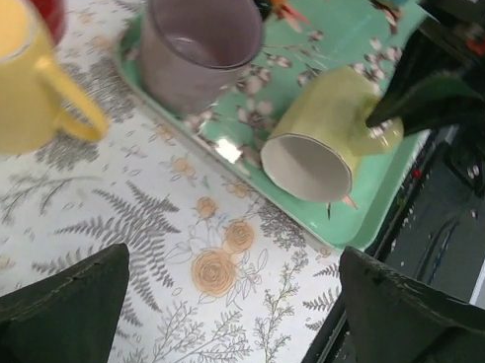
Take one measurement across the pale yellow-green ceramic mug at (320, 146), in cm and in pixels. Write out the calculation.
Real size ≈ 11.6 cm
Endpoints: (280, 187), (375, 93)
Apparent size = √((375 - 280)² + (187 - 93)²) = 134 px
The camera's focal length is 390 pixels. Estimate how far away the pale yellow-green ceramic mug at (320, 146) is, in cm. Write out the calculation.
Distance = focal length × real size / apparent size = 390 × 11.6 / 134 = 33.8 cm
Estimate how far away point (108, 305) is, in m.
0.13
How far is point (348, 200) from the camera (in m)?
0.40
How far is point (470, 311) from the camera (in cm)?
8.5
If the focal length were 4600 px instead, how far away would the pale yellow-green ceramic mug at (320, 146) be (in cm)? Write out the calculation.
Distance = focal length × real size / apparent size = 4600 × 11.6 / 134 = 398.2 cm
